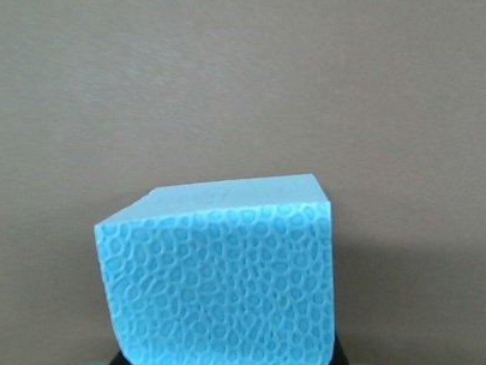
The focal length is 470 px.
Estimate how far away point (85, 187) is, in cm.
18.1
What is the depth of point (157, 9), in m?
0.181
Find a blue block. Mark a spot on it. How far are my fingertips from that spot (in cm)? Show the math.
Where the fingertips would meet: at (237, 339), depth: about 16.4 cm
Blue block: at (216, 269), depth: about 11.4 cm
Forward = object depth - fingertip depth = 11.4 - 16.4 = -5.0 cm
Right of the fingertips: about -0.2 cm
Down from the fingertips: about -3.6 cm
Total distance = sqrt(forward^2 + right^2 + down^2) = sqrt((-5.0)^2 + (-0.2)^2 + (-3.6)^2) = 6.2 cm
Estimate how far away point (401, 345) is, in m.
0.185
